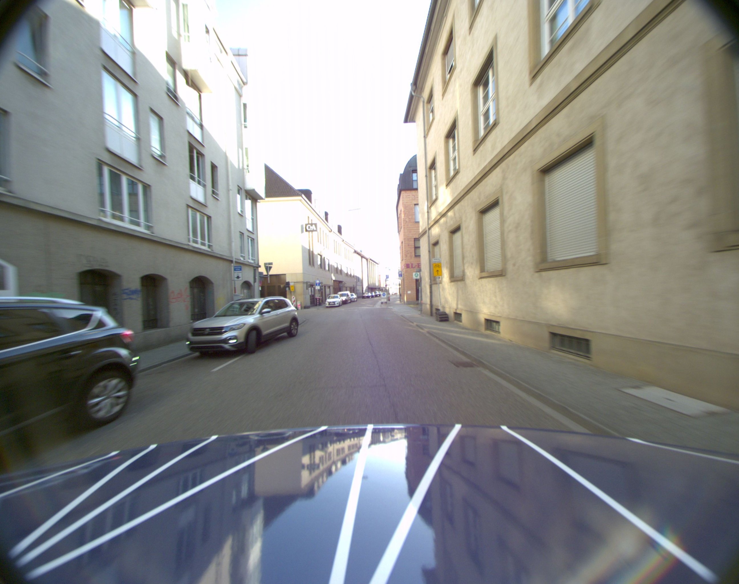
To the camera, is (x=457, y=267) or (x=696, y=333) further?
(x=457, y=267)

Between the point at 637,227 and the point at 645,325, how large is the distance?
141 cm

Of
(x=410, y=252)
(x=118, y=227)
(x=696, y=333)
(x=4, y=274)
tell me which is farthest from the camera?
(x=410, y=252)

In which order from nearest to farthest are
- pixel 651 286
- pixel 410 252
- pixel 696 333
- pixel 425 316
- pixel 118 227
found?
1. pixel 696 333
2. pixel 651 286
3. pixel 118 227
4. pixel 425 316
5. pixel 410 252

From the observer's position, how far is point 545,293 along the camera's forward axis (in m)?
5.60

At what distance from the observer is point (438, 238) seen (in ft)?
42.7

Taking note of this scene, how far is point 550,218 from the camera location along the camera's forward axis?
18.4ft

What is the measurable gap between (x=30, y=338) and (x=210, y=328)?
4.08 m

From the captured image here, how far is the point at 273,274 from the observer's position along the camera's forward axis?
93.8 ft

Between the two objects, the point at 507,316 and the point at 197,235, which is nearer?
the point at 507,316

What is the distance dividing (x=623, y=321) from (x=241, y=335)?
311 inches

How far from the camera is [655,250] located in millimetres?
3513

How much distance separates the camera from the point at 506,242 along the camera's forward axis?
273 inches

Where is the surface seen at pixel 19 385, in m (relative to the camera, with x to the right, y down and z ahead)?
(-3.55, 0.91, 2.62)

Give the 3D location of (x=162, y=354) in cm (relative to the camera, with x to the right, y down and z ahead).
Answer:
(-648, 184, 806)

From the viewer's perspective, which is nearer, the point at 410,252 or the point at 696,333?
the point at 696,333

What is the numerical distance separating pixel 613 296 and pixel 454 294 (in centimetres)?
706

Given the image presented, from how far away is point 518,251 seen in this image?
6443 mm

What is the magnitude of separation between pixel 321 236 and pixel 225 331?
32.3 m

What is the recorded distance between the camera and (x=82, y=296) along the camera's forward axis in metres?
6.54

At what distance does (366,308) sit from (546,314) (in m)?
21.4

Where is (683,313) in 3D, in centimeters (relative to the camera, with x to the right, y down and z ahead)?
(391, 23, 324)

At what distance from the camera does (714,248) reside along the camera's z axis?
9.63 ft
